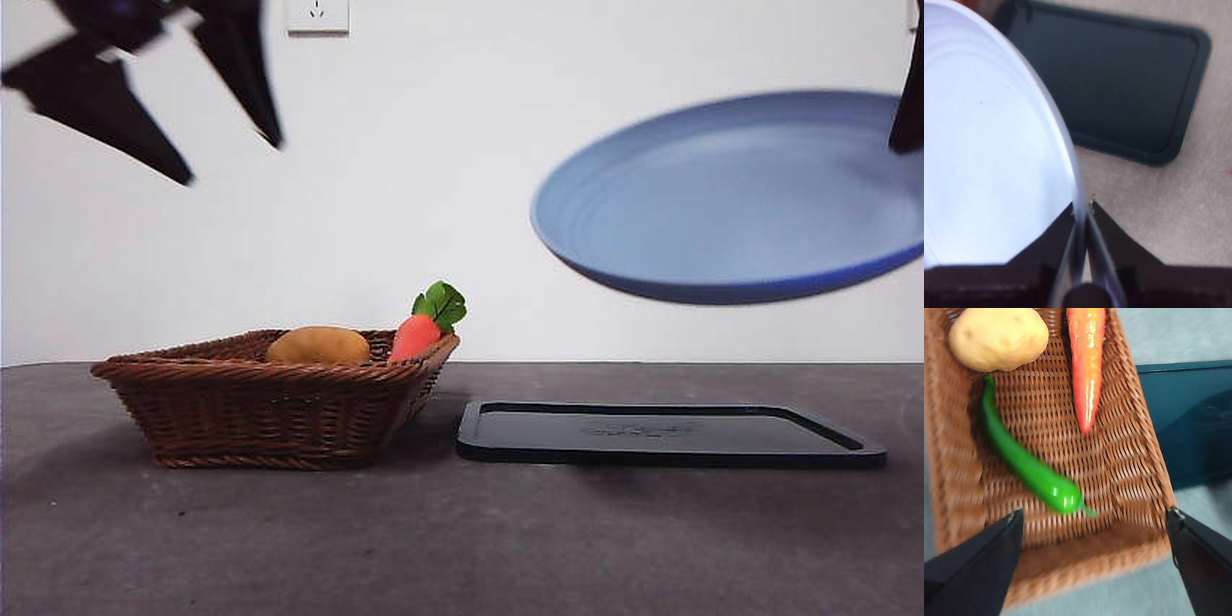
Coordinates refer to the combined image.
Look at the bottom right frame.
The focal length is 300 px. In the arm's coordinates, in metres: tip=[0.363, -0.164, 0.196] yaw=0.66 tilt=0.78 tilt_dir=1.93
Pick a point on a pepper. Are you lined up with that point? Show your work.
Pepper: pixel (1026, 464)
Spot straight below the gripper: (1049, 548)
Offset right in the image ≈ -0.027 m
Offset up in the image ≈ 0.073 m
Image right, in the arm's axes = (cos(yaw), sin(yaw)) = (cos(0.66), sin(0.66)) = (0.790, 0.613)
Image up, in the arm's axes = (-sin(yaw), cos(yaw)) = (-0.613, 0.790)
Move = offset right × image right + offset up × image up = -0.027 × (0.790, 0.613) + 0.073 × (-0.613, 0.790) = (-0.066, 0.041) m
Goal = tip + move = (0.363, -0.164) + (-0.066, 0.041) = (0.297, -0.123) m
Distance to move = √((-0.066)² + 0.041²) = 0.078 m
Lined up (within 0.02 m)? 0.078 ≥ 0.02, so no
